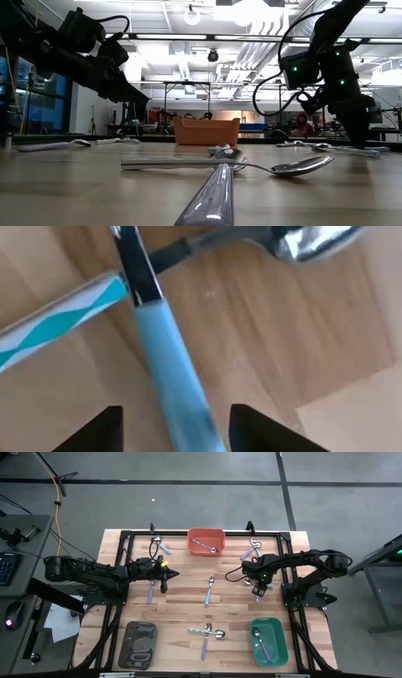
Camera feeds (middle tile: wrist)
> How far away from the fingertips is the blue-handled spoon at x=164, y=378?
1.3 cm
